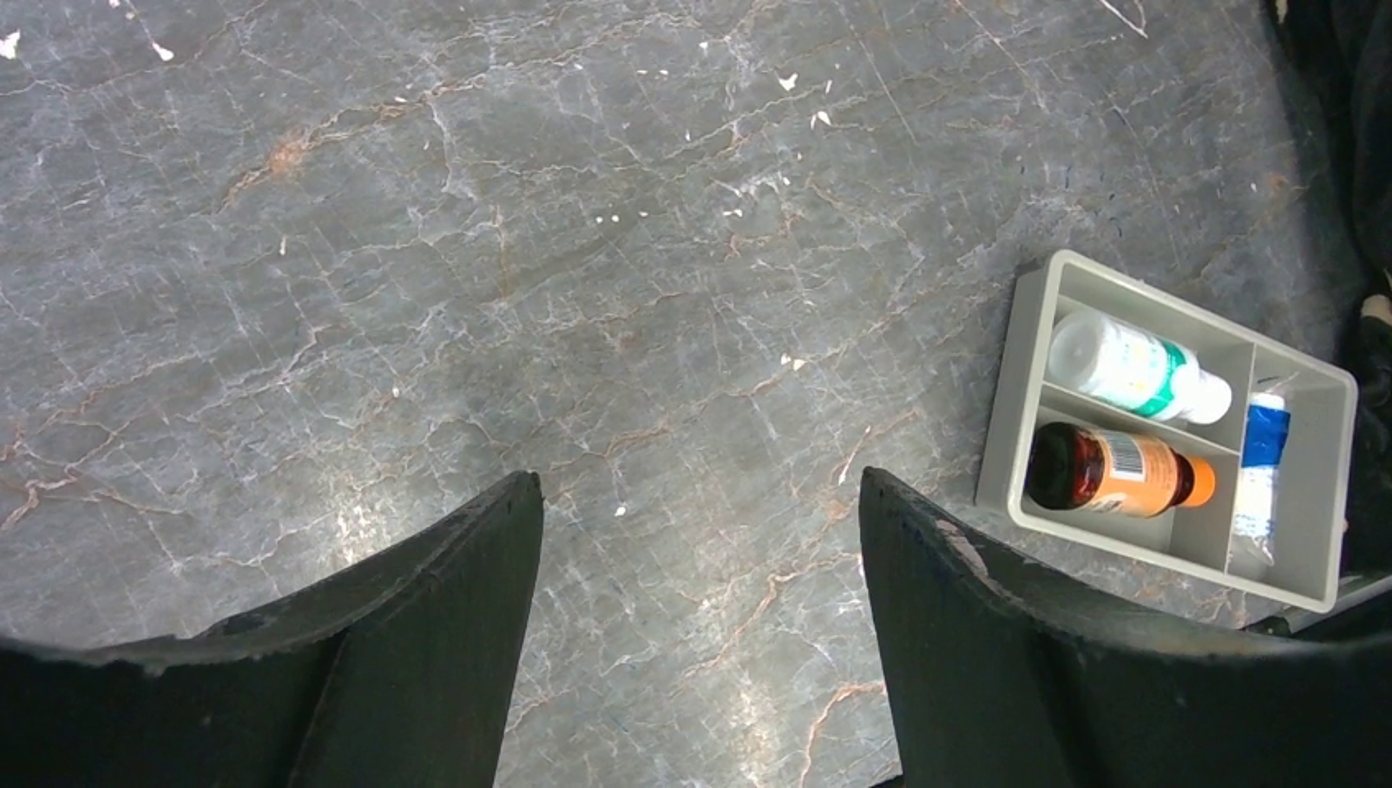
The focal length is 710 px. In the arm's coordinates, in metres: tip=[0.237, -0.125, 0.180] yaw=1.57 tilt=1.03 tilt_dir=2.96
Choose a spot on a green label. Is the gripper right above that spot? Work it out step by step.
Green label: pixel (1163, 398)
Where the gripper would land: (587, 483)
Offset right in the image ≈ 0.290 m
Offset up in the image ≈ 0.042 m
Image right, in the arm's axes = (cos(yaw), sin(yaw)) = (cos(1.57), sin(1.57)) = (0.001, 1.000)
Image up, in the arm's axes = (-sin(yaw), cos(yaw)) = (-1.000, 0.001)
Move = offset right · image right + offset up · image up = 0.290 · (0.001, 1.000) + 0.042 · (-1.000, 0.001) = (-0.042, 0.290) m
Target = tip + move = (0.237, -0.125) + (-0.042, 0.290) = (0.195, 0.165) m
Length of the move = √((-0.042)² + 0.290²) = 0.293 m
Lined up (within 0.02 m)? 0.293 ≥ 0.02, so no
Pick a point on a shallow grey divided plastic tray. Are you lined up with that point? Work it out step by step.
Shallow grey divided plastic tray: pixel (1071, 274)
Where the gripper would land: (587, 483)
Offset right in the image ≈ 0.247 m
Offset up in the image ≈ 0.107 m
Image right, in the arm's axes = (cos(yaw), sin(yaw)) = (cos(1.57), sin(1.57)) = (0.001, 1.000)
Image up, in the arm's axes = (-sin(yaw), cos(yaw)) = (-1.000, 0.001)
Move = offset right · image right + offset up · image up = 0.247 · (0.001, 1.000) + 0.107 · (-1.000, 0.001) = (-0.107, 0.247) m
Target = tip + move = (0.237, -0.125) + (-0.107, 0.247) = (0.130, 0.122) m
Length of the move = √((-0.107)² + 0.247²) = 0.269 m
Lined up (within 0.02 m)? 0.269 ≥ 0.02, so no
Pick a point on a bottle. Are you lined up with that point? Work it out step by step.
Bottle: pixel (1098, 468)
Where the gripper would land: (587, 483)
Offset right in the image ≈ 0.242 m
Offset up in the image ≈ 0.006 m
Image right, in the arm's axes = (cos(yaw), sin(yaw)) = (cos(1.57), sin(1.57)) = (0.001, 1.000)
Image up, in the arm's axes = (-sin(yaw), cos(yaw)) = (-1.000, 0.001)
Move = offset right · image right + offset up · image up = 0.242 · (0.001, 1.000) + 0.006 · (-1.000, 0.001) = (-0.006, 0.242) m
Target = tip + move = (0.237, -0.125) + (-0.006, 0.242) = (0.231, 0.117) m
Length of the move = √((-0.006)² + 0.242²) = 0.242 m
Lined up (within 0.02 m)? 0.242 ≥ 0.02, so no
